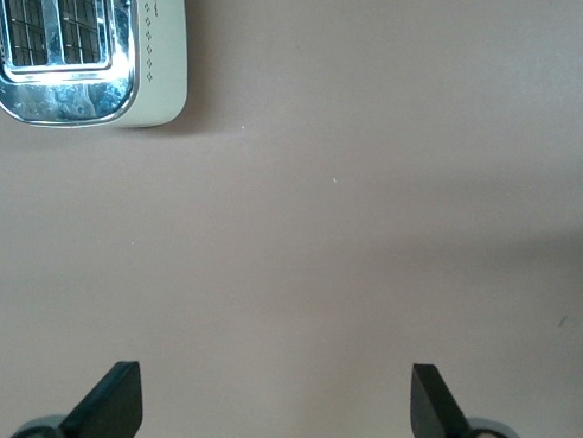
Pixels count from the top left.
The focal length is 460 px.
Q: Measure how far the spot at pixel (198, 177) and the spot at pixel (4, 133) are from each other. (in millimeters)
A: They're about 279 millimeters apart.
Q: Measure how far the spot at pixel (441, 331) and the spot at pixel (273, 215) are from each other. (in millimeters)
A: They're about 289 millimeters apart.
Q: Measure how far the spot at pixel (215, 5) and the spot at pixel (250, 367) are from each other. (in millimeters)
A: They're about 501 millimeters apart.
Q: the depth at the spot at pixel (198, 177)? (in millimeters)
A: 630 millimeters or so.
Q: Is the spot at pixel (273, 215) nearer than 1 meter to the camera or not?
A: Yes
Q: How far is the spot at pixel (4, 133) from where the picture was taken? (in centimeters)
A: Close to 64.2 centimeters.
